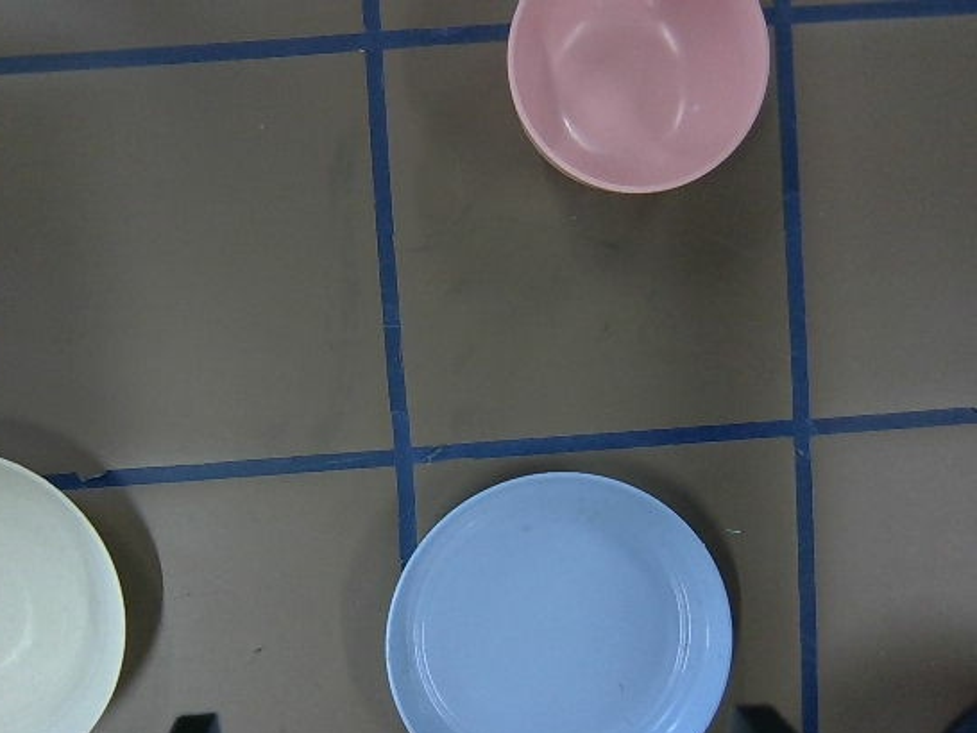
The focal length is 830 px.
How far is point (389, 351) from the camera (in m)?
0.489
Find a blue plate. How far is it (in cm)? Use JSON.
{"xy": [560, 639], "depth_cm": 49.9}
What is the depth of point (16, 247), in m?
0.481
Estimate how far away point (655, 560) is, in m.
0.494
